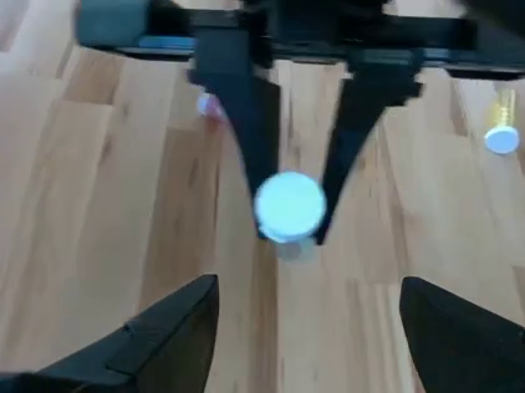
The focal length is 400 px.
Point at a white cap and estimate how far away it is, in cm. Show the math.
Pixel: (291, 197)
Edge pixels: (254, 207), (325, 207)
Apparent size = 325 - 254 = 71 px
Physical size: about 2.7 cm
Depth = focal length * physical size / apparent size = 400 * 2.7 / 71 = 15.2 cm
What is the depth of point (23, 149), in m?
0.287
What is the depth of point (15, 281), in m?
0.246
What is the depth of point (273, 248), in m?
0.285
